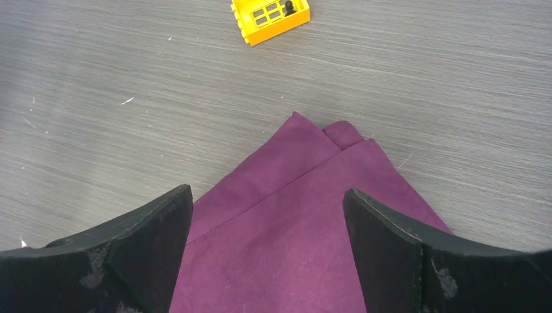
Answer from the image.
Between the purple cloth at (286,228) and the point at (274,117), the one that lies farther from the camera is the point at (274,117).
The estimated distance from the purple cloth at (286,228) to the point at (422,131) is 22.6 centimetres.
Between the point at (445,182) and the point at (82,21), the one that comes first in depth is the point at (445,182).
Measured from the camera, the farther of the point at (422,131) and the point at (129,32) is the point at (129,32).
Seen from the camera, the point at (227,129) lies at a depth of 42.3 centimetres.
